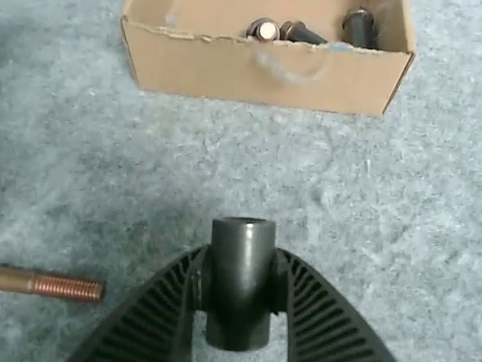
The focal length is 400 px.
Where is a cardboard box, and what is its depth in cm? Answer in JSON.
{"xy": [189, 13], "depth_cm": 28.1}
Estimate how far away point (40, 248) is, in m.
0.190
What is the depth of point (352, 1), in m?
0.301
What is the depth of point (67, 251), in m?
0.190
